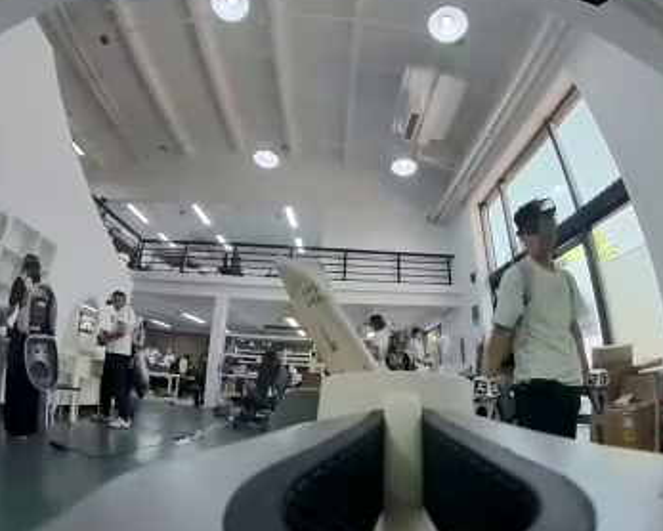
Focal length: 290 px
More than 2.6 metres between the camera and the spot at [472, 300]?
Yep.
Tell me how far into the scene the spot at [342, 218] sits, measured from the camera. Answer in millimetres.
7319
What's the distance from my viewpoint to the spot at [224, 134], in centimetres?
706.9
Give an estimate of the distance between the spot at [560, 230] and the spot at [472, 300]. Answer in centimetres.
272.5
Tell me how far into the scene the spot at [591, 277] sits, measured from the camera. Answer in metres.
2.610
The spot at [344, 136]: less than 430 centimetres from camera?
Nope.
